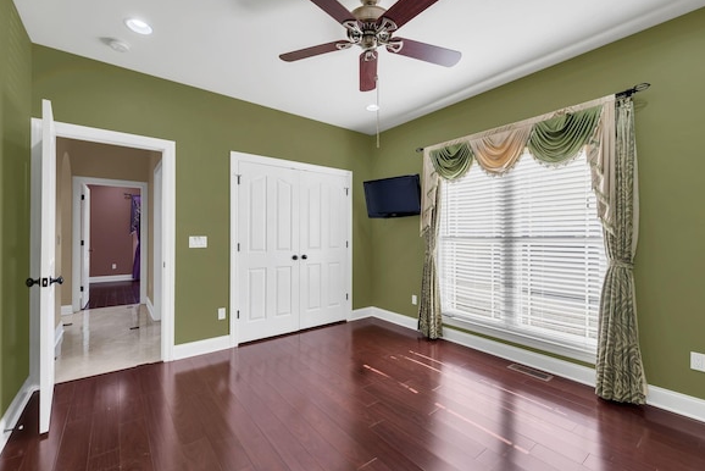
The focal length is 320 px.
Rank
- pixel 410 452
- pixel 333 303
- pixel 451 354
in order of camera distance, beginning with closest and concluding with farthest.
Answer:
1. pixel 410 452
2. pixel 451 354
3. pixel 333 303

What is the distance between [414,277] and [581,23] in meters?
3.07

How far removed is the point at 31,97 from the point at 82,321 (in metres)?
3.38

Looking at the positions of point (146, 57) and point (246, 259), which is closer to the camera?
point (146, 57)

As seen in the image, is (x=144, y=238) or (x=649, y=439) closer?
(x=649, y=439)

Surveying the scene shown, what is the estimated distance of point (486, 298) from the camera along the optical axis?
3569mm

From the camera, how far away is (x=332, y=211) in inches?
183

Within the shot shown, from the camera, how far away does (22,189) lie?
2.43 m

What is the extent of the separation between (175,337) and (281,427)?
1.74 meters

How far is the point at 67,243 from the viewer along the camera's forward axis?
4.91 metres

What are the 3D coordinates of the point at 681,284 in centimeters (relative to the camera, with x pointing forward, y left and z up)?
(235, -237, -35)

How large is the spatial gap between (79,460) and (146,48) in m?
3.01

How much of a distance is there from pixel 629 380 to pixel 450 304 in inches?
68.2

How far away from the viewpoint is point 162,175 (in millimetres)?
3261

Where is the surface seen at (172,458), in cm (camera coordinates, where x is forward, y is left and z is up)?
(189, 105, -129)

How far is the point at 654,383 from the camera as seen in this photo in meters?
2.46

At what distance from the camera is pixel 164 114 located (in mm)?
3221

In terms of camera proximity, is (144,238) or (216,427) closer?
(216,427)

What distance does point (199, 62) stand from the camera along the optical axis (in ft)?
9.52

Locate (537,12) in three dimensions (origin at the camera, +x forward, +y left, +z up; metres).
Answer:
(2.28, -1.33, 1.61)

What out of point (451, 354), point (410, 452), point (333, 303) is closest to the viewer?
point (410, 452)

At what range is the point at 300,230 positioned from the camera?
431 cm

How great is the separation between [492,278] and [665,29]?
8.04 ft
